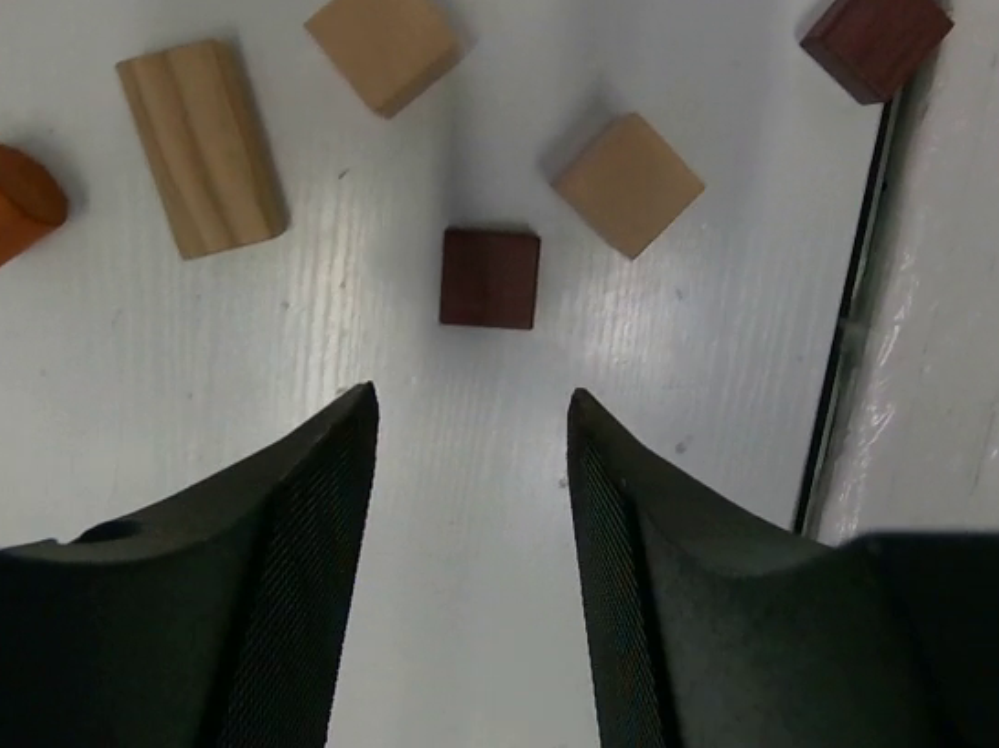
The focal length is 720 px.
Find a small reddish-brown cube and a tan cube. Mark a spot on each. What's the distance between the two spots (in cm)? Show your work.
Small reddish-brown cube: at (871, 41), depth ≈ 20.8 cm
Tan cube: at (383, 35), depth ≈ 18.9 cm
Gap across the image ≈ 14.0 cm
Depth gap = 20.8 - 18.9 = 1.9 cm
Straight-line distance = √(gap across the image² + depth gap²) = √(14.0² + 1.9²) = 14.1 cm
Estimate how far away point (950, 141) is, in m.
0.22
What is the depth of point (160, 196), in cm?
21.3
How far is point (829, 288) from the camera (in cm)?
23.9
